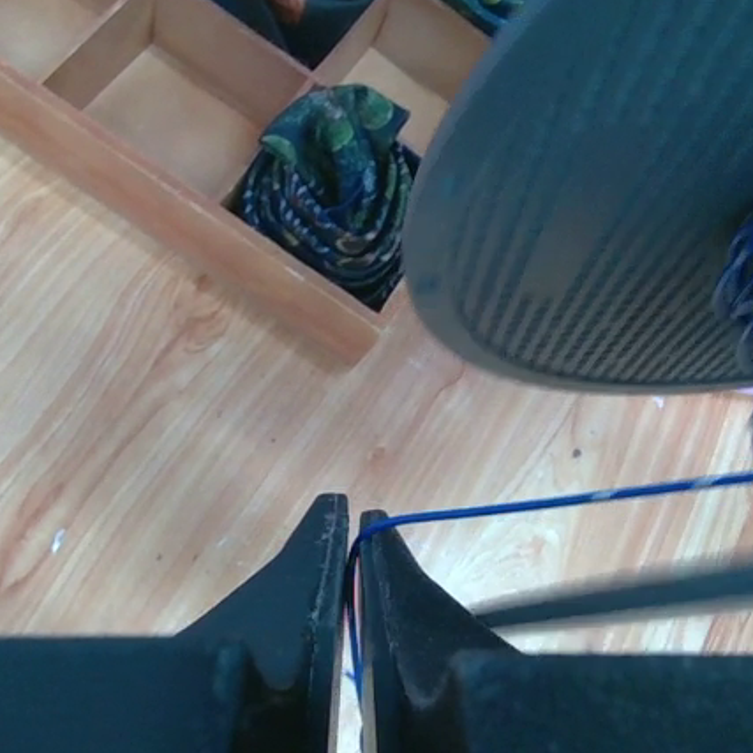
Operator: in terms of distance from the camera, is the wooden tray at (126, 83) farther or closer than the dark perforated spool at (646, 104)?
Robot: Farther
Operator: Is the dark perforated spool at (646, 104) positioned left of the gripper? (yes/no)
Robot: No
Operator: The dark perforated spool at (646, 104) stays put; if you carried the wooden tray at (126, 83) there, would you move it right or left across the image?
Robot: Right
